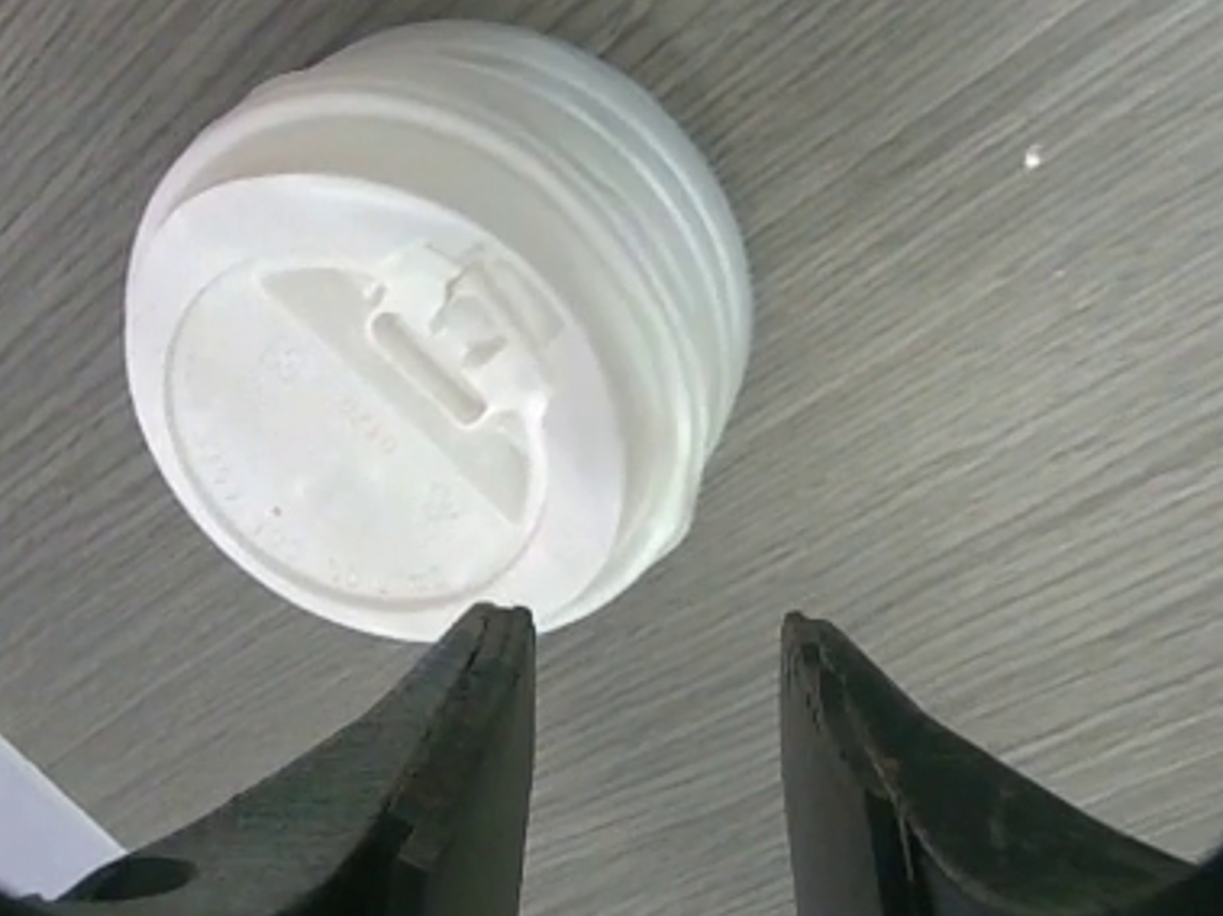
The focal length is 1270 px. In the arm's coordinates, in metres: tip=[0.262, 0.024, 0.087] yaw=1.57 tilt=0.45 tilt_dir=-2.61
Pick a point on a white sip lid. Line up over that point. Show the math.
White sip lid: pixel (372, 404)
Going straight down, the gripper lands at: (744, 417)
Offset right in the image ≈ -0.048 m
Offset up in the image ≈ 0.010 m
Image right, in the arm's axes = (cos(yaw), sin(yaw)) = (cos(1.57), sin(1.57)) = (0.001, 1.000)
Image up, in the arm's axes = (-sin(yaw), cos(yaw)) = (-1.000, 0.001)
Move = offset right × image right + offset up × image up = -0.048 × (0.001, 1.000) + 0.010 × (-1.000, 0.001) = (-0.010, -0.048) m
Goal = tip + move = (0.262, 0.024) + (-0.010, -0.048) = (0.252, -0.024) m
Distance to move = √((-0.010)² + (-0.048)²) = 0.049 m
Lined up already (within 0.02 m)? 0.049 ≥ 0.02, so no
